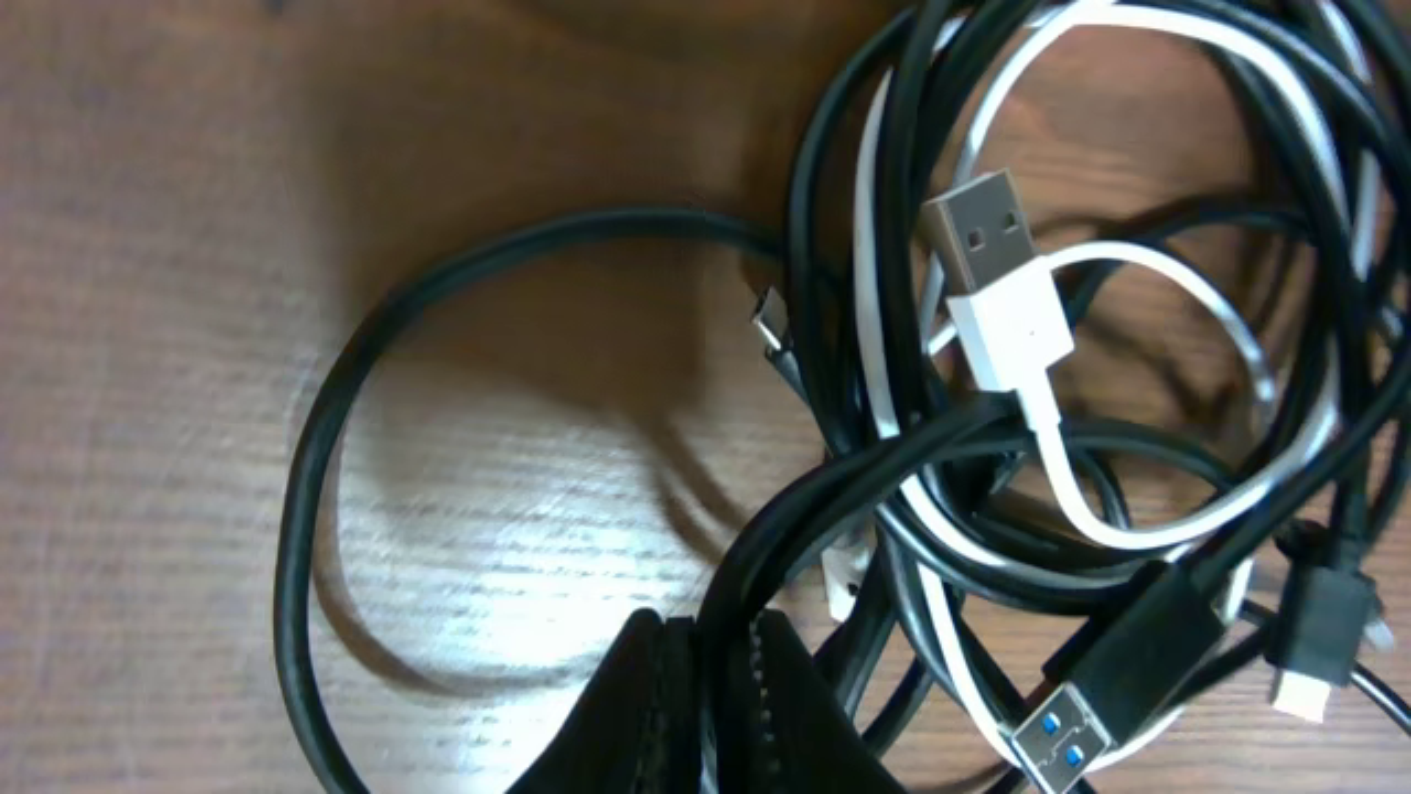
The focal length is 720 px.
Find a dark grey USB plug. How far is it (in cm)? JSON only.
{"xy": [977, 232], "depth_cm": 8.9}
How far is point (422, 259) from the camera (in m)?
0.11
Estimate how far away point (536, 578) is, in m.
0.13
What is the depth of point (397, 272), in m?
0.11
